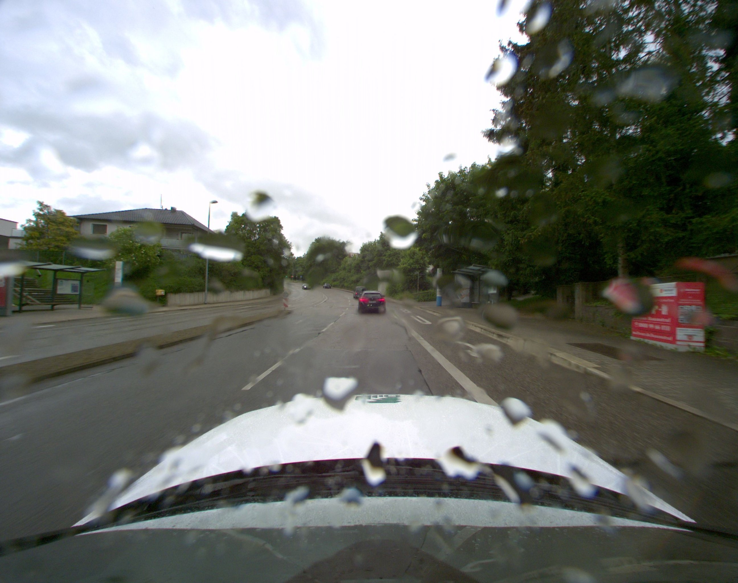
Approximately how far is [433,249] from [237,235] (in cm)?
2946

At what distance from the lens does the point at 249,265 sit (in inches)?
1563

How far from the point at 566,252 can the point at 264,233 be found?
134 feet

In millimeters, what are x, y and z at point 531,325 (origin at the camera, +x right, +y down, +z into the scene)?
(6157, 1390, 10840)

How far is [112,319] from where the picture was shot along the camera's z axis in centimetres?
1590

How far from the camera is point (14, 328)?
12530 mm

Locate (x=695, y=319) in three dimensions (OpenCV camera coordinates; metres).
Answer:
(7.45, 0.68, 6.41)

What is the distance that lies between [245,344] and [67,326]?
11.5 metres

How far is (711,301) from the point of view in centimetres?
745

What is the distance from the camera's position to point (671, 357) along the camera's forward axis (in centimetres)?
574

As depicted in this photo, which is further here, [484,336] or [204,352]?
[484,336]

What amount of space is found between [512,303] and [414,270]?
50.9 feet

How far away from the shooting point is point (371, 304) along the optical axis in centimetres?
1792

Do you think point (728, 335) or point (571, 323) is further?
point (571, 323)

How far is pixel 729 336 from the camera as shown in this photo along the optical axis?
5.86 meters

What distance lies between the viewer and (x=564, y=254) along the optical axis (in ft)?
49.8

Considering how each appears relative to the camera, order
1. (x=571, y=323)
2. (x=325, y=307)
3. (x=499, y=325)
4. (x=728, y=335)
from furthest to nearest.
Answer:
(x=325, y=307) → (x=571, y=323) → (x=499, y=325) → (x=728, y=335)

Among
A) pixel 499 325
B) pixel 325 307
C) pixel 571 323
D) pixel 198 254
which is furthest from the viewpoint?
pixel 198 254

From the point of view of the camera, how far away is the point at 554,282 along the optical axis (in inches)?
709

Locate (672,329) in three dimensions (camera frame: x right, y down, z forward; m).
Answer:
(7.11, 0.93, 6.58)

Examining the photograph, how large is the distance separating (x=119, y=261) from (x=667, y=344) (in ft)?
110

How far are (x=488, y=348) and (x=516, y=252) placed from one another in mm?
9080

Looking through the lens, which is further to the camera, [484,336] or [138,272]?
[138,272]
